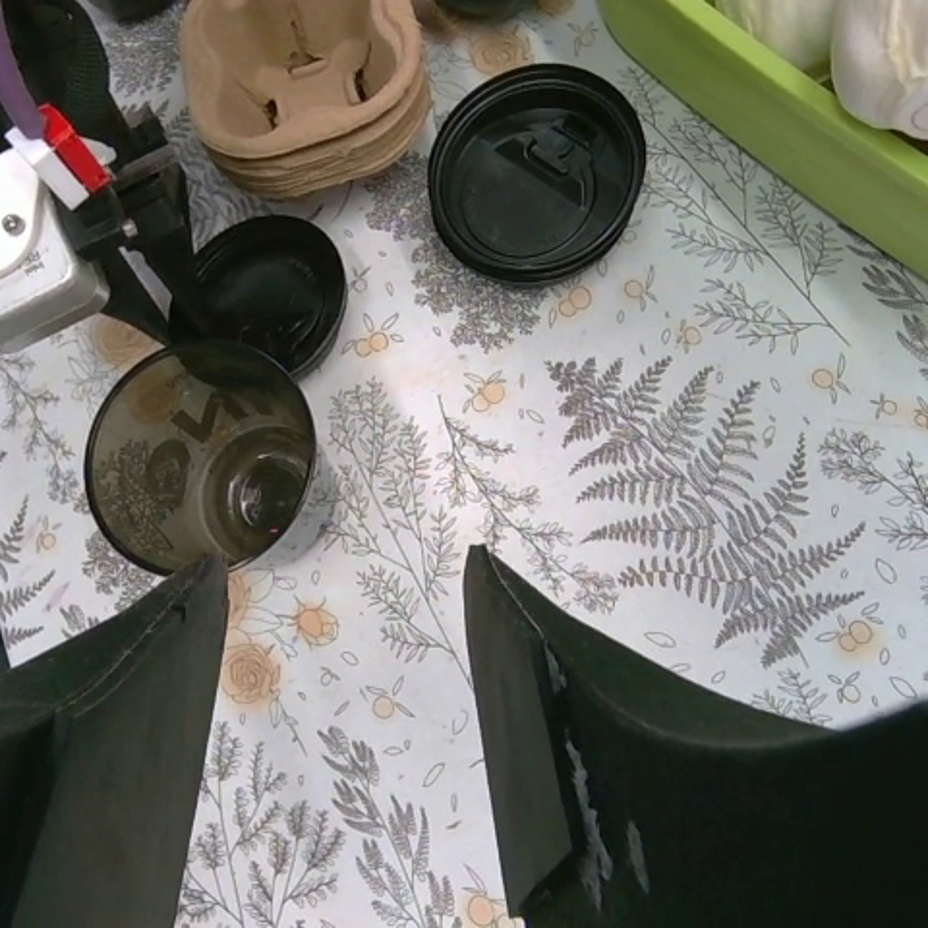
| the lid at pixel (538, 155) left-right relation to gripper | right |
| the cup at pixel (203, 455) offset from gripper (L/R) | left 68 millimeters |
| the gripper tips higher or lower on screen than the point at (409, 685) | higher |
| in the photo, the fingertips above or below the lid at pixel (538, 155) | below |
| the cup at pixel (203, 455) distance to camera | 351 millimeters |
